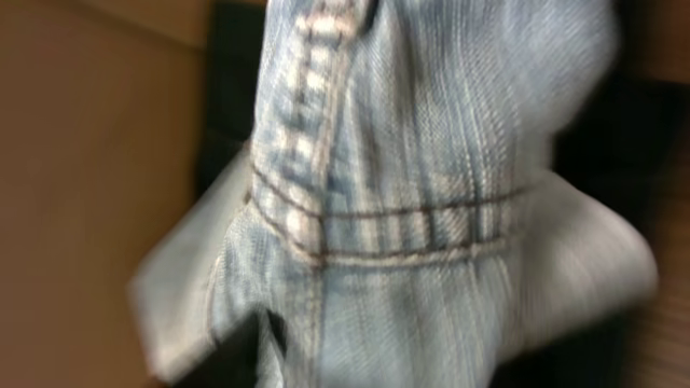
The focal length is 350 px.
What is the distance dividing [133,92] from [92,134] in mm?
48

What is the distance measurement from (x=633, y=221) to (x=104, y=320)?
36.3 centimetres

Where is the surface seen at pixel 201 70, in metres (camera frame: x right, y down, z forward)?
(-0.127, -0.109, 0.305)

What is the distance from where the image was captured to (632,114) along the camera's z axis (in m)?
0.137

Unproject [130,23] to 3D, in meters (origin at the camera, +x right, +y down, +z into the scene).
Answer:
(-0.185, -0.148, 0.297)

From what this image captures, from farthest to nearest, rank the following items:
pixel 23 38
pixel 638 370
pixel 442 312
pixel 23 38
pixel 638 370
pixel 442 312

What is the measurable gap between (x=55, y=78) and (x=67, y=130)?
0.140 feet

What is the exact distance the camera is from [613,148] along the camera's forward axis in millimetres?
139

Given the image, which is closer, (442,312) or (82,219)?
(442,312)

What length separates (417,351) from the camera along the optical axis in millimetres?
82

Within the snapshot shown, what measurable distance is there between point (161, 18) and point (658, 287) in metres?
0.381

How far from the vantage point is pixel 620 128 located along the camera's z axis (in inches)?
5.45

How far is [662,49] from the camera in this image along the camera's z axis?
5.24 inches

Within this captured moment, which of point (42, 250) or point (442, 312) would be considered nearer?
point (442, 312)

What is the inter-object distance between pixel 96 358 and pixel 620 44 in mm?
402

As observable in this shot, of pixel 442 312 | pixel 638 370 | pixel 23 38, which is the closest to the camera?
pixel 442 312

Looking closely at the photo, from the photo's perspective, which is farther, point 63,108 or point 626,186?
point 63,108

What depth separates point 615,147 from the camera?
0.139 meters

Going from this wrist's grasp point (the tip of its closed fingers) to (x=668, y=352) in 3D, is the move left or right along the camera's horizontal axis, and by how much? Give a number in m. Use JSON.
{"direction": "right", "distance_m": 0.118}

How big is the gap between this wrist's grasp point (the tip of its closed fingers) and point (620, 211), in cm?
12.0

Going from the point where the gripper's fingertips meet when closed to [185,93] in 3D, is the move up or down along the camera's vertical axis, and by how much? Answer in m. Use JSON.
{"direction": "up", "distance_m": 0.125}

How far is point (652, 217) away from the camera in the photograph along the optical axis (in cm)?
13.1

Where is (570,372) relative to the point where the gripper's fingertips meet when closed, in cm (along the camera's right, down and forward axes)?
(9.0, 3.7, 4.2)

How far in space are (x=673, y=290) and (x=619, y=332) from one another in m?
0.024

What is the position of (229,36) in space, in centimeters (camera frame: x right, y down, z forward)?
(-9.4, -12.8, 28.1)

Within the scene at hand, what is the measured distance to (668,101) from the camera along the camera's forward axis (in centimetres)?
13.0

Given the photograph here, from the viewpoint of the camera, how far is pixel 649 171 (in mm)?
132
